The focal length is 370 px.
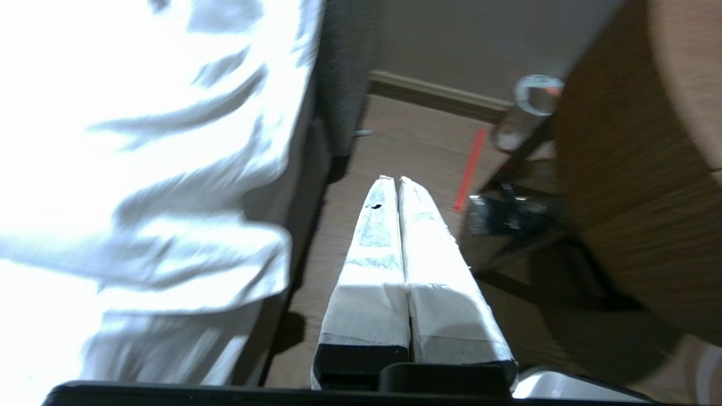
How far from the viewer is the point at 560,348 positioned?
76.4cm

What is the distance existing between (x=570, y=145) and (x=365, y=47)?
378mm

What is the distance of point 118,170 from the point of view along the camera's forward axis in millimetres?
208

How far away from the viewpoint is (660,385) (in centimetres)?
73.9

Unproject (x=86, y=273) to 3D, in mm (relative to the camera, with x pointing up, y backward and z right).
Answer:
(-38, -213, -165)

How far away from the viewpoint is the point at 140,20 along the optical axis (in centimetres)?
23.7

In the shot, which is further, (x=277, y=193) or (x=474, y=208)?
(x=474, y=208)

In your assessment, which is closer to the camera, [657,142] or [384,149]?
[657,142]

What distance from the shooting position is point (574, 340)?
771mm

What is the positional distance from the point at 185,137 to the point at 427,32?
63.7 cm

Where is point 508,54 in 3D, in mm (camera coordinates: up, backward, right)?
(316, -739, 293)

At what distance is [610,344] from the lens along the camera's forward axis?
0.767 m

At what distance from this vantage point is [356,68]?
576 millimetres

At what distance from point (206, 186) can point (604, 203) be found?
13.39 inches

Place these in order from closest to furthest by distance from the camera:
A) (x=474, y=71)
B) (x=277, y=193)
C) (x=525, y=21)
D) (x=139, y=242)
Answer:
(x=139, y=242) → (x=277, y=193) → (x=525, y=21) → (x=474, y=71)

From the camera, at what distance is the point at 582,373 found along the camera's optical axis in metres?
0.746

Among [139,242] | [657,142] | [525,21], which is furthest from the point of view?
[525,21]

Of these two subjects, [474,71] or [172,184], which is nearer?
[172,184]

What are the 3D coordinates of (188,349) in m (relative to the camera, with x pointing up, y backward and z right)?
(-0.107, -0.276, -0.134)

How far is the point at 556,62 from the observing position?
28.83 inches

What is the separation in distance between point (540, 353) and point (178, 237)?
77.6 centimetres

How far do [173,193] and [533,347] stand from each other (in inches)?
30.71

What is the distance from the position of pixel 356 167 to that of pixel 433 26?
33.7 centimetres
